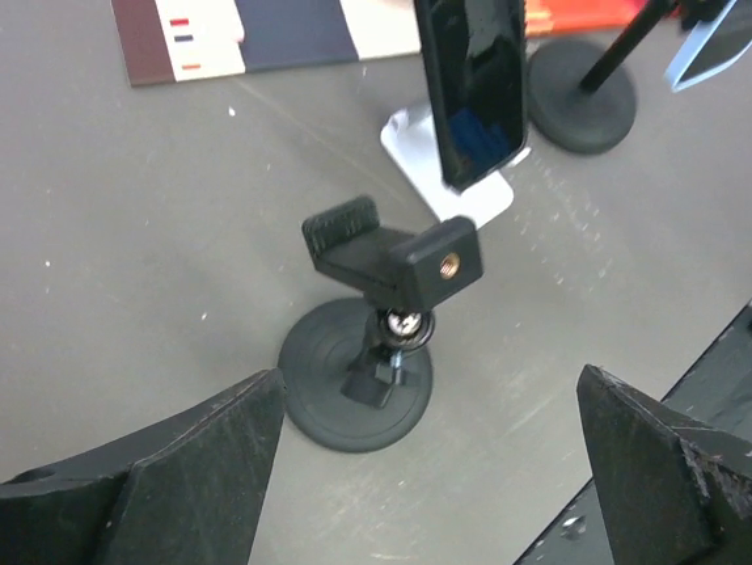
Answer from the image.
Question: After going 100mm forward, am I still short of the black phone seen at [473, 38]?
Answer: yes

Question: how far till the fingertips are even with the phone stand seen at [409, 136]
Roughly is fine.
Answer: approx. 296mm

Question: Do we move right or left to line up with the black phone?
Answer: right

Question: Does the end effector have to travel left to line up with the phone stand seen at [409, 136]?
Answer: yes

